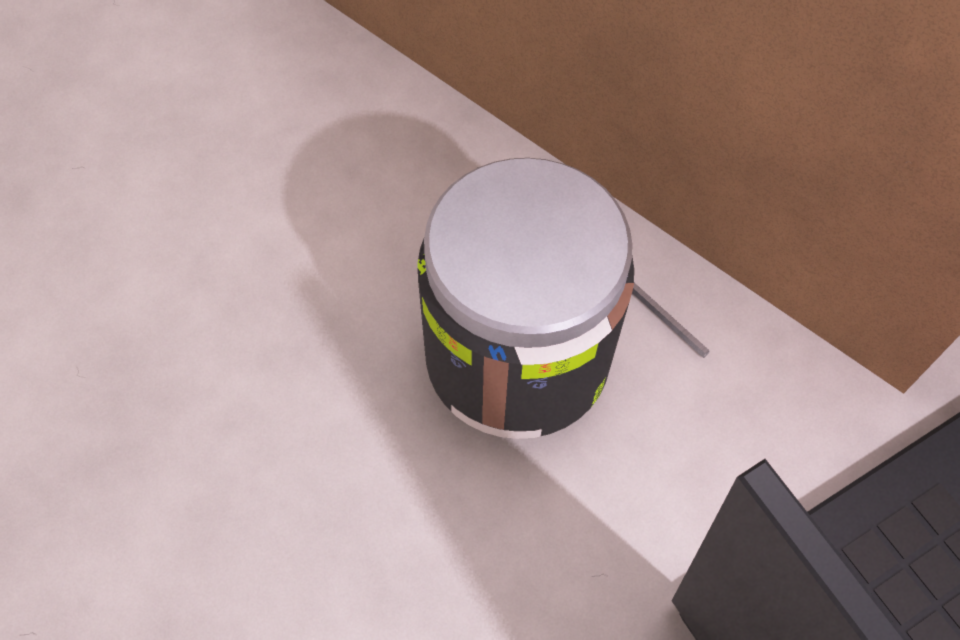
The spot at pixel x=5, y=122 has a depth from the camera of 51.5 centimeters.
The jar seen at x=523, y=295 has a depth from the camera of 35.3 centimeters.
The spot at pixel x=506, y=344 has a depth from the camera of 35.7 centimeters.
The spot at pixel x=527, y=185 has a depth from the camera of 37.5 centimeters.
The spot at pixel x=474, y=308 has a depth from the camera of 35.0 centimeters.
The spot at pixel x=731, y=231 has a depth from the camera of 45.0 centimeters.
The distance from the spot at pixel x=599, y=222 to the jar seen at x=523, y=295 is 4.3 centimeters.
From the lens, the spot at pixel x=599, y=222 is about 36.8 centimeters away.
